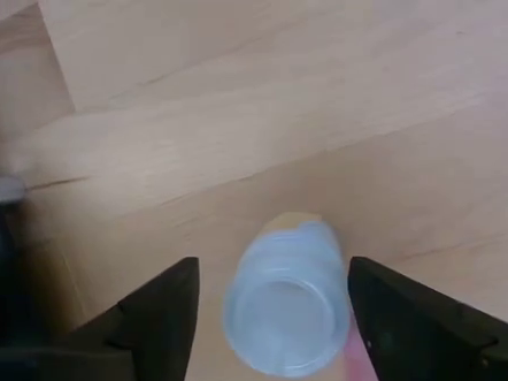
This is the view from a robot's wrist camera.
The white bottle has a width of 31 millimetres.
